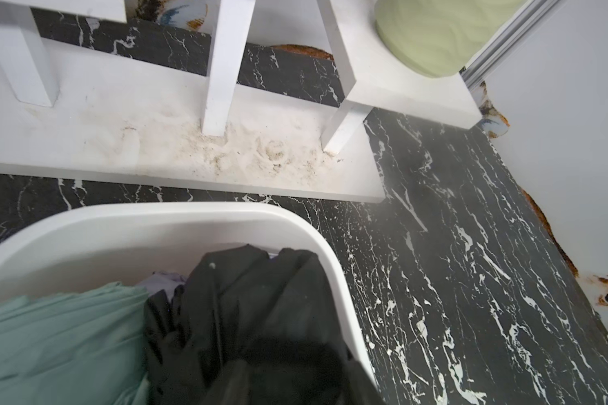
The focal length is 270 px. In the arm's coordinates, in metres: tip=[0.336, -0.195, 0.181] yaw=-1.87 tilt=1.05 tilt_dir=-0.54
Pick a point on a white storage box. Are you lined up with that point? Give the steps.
White storage box: at (91, 245)
Spot straight below the gripper: (220, 385)
Gap right in the picture ≈ -0.086 m
Gap up in the picture ≈ 0.051 m
Picture right, in the arm's axes = (cos(yaw), sin(yaw)) = (cos(-1.87), sin(-1.87)) = (-0.295, -0.956)
Picture up, in the arm's axes = (-sin(yaw), cos(yaw)) = (0.956, -0.295)
Move = gap right × picture right + gap up × picture up = -0.086 × (-0.295, -0.956) + 0.051 × (0.956, -0.295) = (0.074, 0.067) m
New position = tip + move = (0.336, -0.195) + (0.074, 0.067) = (0.410, -0.128) m
Length of the move = √(0.074² + 0.067²) = 0.100 m
Lined up (within 0.02 m)? 0.100 ≥ 0.02, so no
